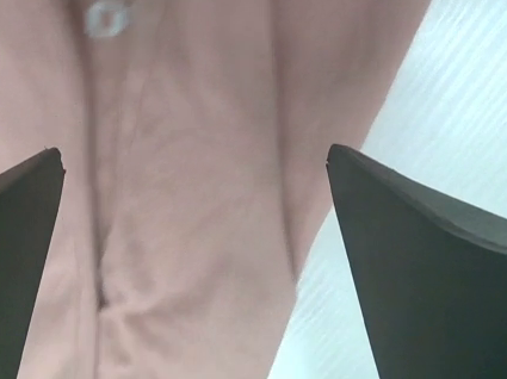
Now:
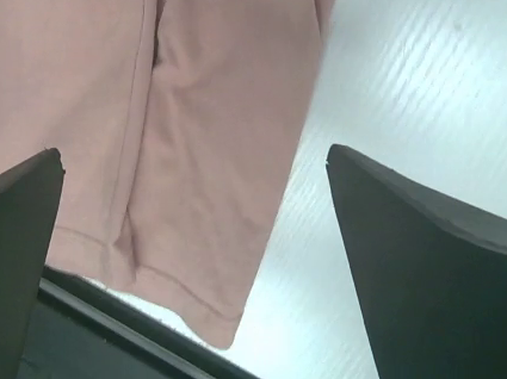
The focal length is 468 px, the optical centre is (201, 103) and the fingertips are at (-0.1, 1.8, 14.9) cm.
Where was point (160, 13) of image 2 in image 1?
[100, 259]
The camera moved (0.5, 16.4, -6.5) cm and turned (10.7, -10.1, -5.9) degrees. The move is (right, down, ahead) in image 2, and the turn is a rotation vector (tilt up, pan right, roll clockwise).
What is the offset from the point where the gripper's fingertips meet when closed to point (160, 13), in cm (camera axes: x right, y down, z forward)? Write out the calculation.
In image 1: (100, 259)
Lens distortion: small
Without the rotation = (100, 259) rotated by (-10.7, 10.1, 5.9) degrees = (158, 350)
Shift in y = 350 − 13 = 337 px
Pixels from centre = 350 − 103 = 247 px
Depth = (focal length × move down − pixels from centre × move ahead) ÷ shift = (468 × 16.4 − 247 × (-6.5)) ÷ 337 = (7675.2 − (-1605.5)) ÷ 337 = 9280.7 ÷ 337 = 27.5 cm
Right of the camera = (x − centre x) × depth ÷ focal length = (160 − 201) × 27.5 ÷ 468 = -2.4 cm
Down from the camera = (y − centre y) × depth ÷ focal length = (13 − 103) × 27.5 ÷ 468 = -5.3 cm
Offset = (right, down, depth) − fingertips = (-2.4, -5.3, 27.5) − (-0.1, 1.8, 14.9) = (-2.3, -7.1, 12.6) cm
Would closing now pinch that exact spot? no
